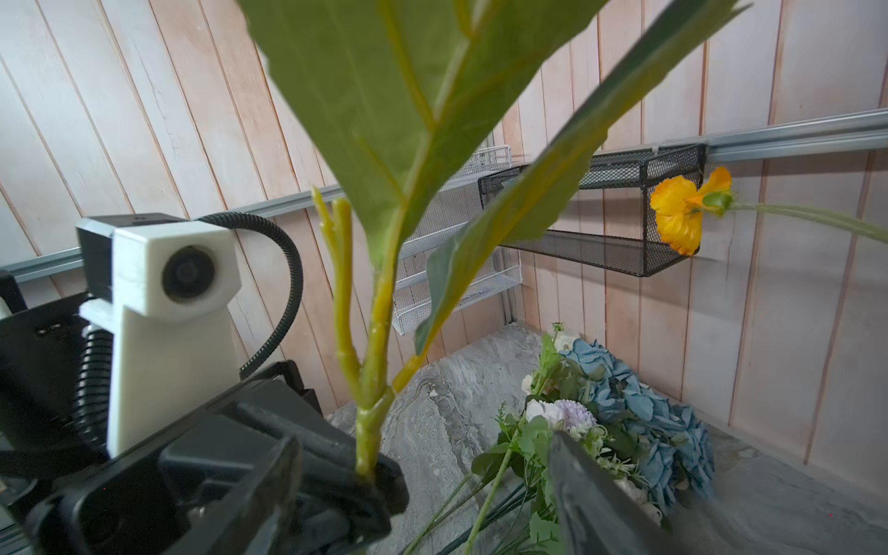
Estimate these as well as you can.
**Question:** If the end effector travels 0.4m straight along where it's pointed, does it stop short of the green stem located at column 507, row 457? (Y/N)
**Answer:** N

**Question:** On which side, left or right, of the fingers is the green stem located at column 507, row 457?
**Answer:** The green stem located at column 507, row 457? right.

